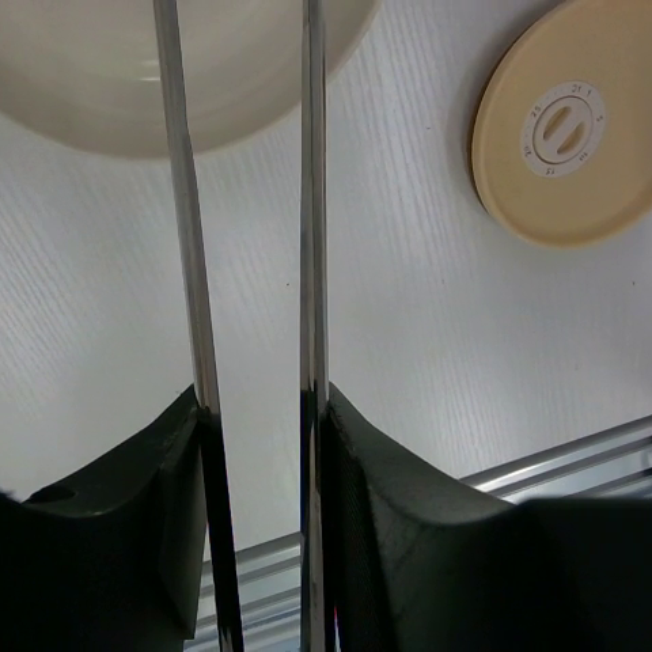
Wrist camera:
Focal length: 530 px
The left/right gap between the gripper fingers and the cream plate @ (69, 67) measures 8.1 cm to the left.
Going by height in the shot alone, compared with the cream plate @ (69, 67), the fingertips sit lower.
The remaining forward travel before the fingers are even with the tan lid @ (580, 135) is 15.1 cm.
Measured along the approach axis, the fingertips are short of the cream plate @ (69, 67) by 14.1 cm.
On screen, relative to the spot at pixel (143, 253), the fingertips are lower.
